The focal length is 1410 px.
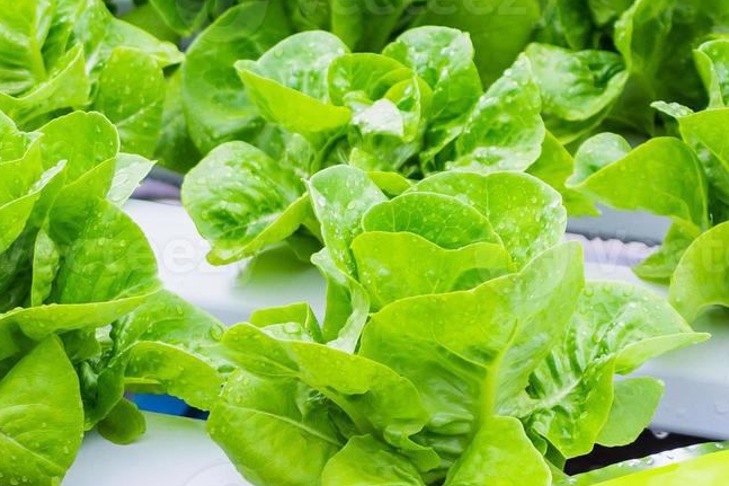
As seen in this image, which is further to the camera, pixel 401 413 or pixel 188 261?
pixel 188 261

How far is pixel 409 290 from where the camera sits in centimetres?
56

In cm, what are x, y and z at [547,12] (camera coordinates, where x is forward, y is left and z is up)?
(92, -12, 15)

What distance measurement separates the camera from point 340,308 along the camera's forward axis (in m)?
0.59

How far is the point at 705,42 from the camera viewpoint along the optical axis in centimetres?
77

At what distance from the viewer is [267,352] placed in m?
0.57

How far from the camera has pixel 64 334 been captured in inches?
25.2

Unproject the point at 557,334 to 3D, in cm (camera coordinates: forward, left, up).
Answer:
(57, -8, -4)

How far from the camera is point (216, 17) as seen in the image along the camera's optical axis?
36.6 inches

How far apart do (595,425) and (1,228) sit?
0.86 feet

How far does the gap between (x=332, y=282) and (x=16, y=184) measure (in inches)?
5.6

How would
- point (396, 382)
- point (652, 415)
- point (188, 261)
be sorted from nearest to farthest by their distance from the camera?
point (396, 382)
point (652, 415)
point (188, 261)

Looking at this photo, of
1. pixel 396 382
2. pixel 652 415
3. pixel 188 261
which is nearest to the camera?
pixel 396 382

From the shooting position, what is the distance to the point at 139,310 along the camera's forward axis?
68 centimetres

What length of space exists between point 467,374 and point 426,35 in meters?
0.28

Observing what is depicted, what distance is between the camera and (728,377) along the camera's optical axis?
0.71 m

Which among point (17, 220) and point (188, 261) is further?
point (188, 261)

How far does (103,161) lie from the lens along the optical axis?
0.62m

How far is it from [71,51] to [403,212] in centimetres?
29

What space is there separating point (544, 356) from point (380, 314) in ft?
0.34

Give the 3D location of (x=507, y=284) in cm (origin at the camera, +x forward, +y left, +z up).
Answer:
(52, -5, -2)

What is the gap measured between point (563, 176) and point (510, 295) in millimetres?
271

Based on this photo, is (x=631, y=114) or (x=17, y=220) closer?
(x=17, y=220)
